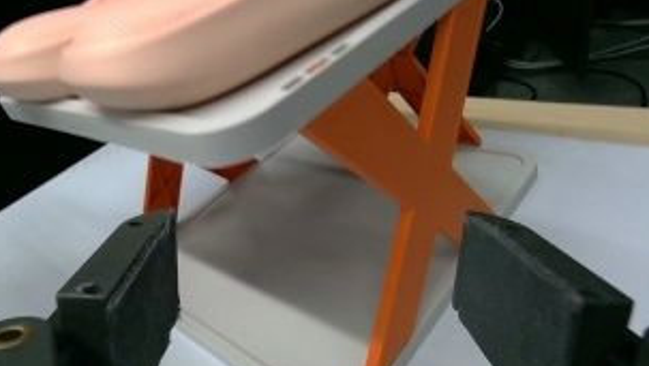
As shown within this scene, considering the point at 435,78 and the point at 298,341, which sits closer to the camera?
the point at 435,78

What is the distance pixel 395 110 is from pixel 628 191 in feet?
0.729

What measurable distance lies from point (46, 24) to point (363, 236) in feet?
0.768

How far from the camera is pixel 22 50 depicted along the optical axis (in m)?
0.201

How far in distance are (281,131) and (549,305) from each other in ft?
0.318

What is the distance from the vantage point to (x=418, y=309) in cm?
27.2

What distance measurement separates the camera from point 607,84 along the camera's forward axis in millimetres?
1745

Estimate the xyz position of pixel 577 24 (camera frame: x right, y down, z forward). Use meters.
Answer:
(0.770, -0.485, 1.547)

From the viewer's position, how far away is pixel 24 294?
39.0cm

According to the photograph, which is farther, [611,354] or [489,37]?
[489,37]

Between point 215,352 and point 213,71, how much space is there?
0.193 metres

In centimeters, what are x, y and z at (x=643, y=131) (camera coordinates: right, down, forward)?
(26.0, -4.1, 41.5)

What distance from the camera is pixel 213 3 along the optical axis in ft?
0.524

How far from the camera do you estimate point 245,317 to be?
29.9 centimetres

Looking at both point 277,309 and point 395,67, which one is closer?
point 277,309

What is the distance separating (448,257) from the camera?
11.86 inches

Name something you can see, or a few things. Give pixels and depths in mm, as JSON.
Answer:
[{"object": "slippers", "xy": [225, 24], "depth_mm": 157}]

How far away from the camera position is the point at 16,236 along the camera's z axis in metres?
0.481
